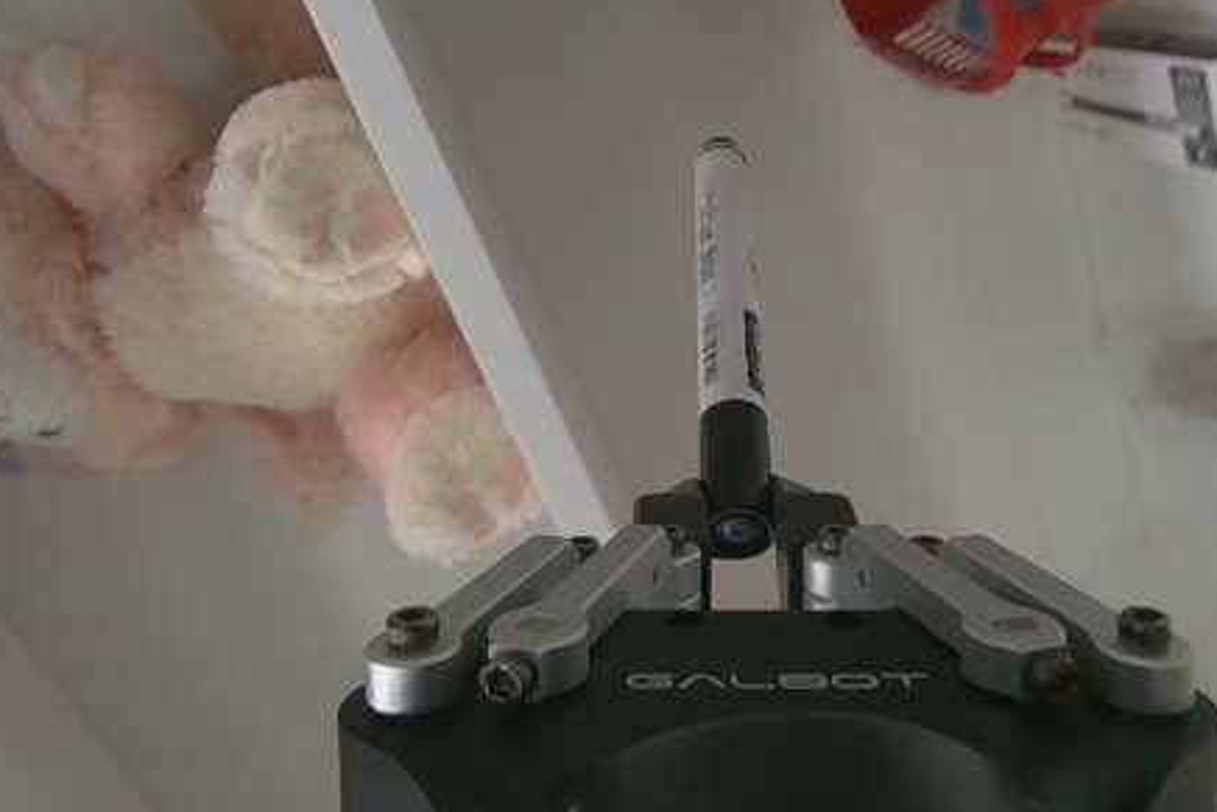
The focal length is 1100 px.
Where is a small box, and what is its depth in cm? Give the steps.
Position in the image: (1173, 96)
Edge pixels: (1170, 164), (1175, 35)
Apparent size = √((1175 − 1170)² + (164 − 35)²) = 129 px
True size ≈ 6.1 cm
Distance = focal length × true size ÷ apparent size = 1100 × 6.1 ÷ 129 = 52.0 cm
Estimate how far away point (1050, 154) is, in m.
0.662
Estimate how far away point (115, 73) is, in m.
0.409
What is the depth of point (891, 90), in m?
0.623
